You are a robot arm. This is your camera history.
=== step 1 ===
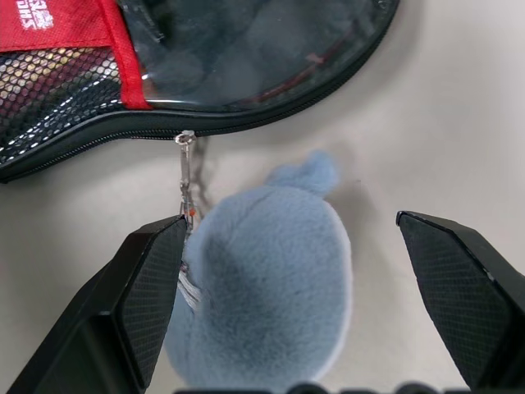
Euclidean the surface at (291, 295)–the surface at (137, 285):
4.7 centimetres
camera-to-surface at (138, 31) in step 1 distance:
14.5 centimetres
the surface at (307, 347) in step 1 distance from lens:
9.3 centimetres
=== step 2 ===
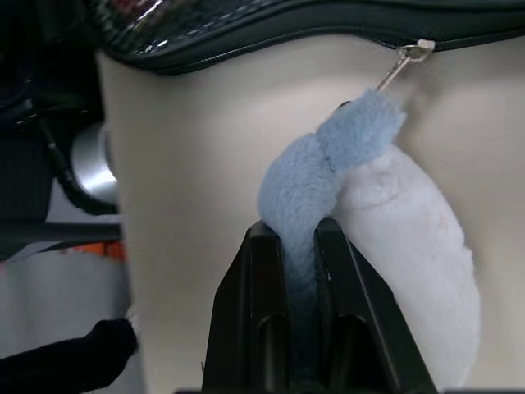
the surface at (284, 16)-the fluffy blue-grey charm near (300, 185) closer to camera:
The fluffy blue-grey charm near (300, 185)
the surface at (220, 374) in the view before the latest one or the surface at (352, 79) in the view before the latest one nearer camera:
The surface at (220, 374) in the view before the latest one
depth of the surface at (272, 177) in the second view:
8.9 centimetres
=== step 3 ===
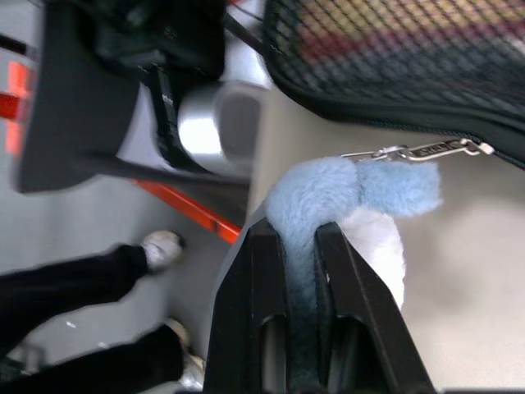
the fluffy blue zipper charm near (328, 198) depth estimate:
8.3 centimetres
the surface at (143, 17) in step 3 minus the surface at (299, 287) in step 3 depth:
16.1 centimetres
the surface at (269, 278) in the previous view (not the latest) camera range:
6.8 centimetres
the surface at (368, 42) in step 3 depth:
14.1 centimetres
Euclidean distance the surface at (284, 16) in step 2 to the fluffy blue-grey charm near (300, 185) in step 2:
7.6 centimetres
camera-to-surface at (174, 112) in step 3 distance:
28.7 centimetres
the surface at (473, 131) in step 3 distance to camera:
12.5 centimetres
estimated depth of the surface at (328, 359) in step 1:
9.3 centimetres
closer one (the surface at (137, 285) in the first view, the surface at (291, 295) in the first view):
The surface at (137, 285) in the first view
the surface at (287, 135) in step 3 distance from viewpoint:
17.4 centimetres
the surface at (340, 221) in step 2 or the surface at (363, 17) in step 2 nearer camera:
The surface at (340, 221) in step 2
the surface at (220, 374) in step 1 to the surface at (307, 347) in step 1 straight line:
2.6 centimetres
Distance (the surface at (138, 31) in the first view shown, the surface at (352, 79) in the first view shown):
10.4 centimetres
